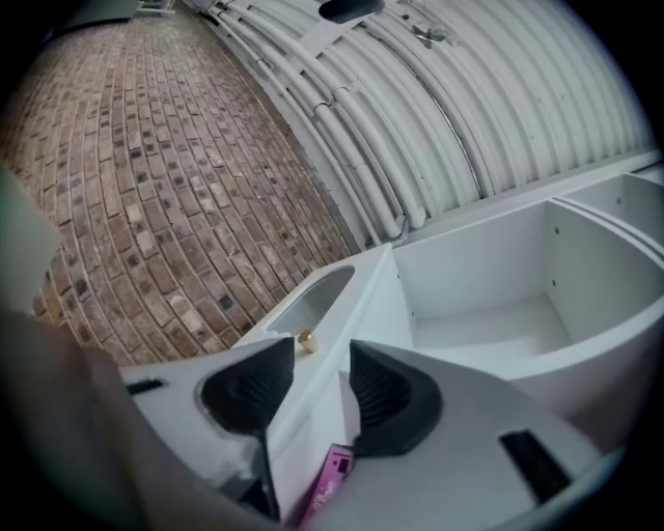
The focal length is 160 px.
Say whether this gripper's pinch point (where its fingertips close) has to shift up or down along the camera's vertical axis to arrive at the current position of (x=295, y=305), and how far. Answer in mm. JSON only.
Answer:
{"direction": "down", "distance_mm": 58}

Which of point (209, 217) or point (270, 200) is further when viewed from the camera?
point (270, 200)

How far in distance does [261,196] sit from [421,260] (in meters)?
0.655

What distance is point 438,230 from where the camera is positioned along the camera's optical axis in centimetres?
94.9

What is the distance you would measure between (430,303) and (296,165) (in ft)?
3.201

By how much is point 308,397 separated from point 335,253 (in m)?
0.805

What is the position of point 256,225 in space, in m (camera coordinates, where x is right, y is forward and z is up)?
(-0.274, 0.583, 0.155)

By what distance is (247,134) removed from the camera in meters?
0.632

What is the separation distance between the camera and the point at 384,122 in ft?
2.964

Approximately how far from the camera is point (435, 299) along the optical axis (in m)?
0.378

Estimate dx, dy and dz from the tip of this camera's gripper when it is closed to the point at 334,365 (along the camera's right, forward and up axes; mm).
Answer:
(16, 50, -59)

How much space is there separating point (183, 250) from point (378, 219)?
100.5cm

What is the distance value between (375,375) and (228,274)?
524 mm

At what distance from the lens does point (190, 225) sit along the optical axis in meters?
0.402

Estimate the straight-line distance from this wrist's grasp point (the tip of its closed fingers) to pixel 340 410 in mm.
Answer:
117

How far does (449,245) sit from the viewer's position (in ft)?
1.008

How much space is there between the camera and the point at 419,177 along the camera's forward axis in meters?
1.001

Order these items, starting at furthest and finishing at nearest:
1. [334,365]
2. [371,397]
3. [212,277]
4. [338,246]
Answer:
[338,246] → [212,277] → [334,365] → [371,397]

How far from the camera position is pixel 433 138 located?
2.670ft

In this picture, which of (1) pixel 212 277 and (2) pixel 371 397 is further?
(1) pixel 212 277

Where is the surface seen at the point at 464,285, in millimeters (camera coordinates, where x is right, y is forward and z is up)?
(349, 321, -53)

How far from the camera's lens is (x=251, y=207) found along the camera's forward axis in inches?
22.92

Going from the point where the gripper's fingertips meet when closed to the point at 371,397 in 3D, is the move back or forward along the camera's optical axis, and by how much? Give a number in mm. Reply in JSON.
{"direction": "back", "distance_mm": 34}

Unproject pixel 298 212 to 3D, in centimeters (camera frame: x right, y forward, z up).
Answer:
(-14.1, 76.8, 26.8)

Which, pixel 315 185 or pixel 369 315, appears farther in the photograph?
pixel 315 185

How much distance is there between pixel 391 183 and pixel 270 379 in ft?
3.226

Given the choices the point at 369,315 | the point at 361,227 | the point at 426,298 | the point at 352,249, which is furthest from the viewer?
the point at 361,227
